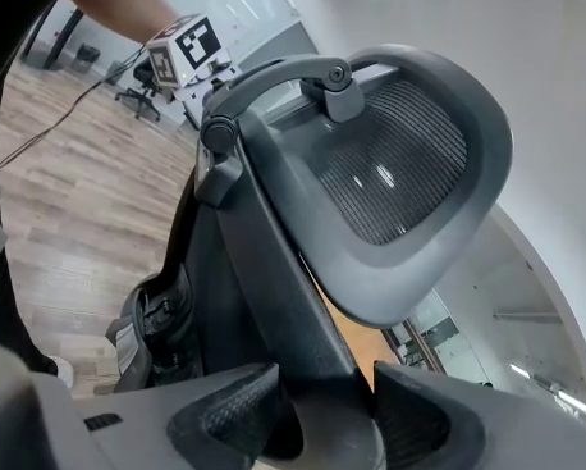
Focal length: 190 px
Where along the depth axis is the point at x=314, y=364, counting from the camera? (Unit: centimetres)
I'd estimate 8.3 cm.

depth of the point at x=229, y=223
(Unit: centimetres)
I'd say 12.1 cm.

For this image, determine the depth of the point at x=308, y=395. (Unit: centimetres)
I'd estimate 7.8 cm.

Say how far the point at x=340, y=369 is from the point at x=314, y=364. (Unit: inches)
approx 0.6 in

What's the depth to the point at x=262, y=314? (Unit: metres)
Roughly 0.100 m from the viewpoint.

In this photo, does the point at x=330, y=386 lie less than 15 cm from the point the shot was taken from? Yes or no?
Yes

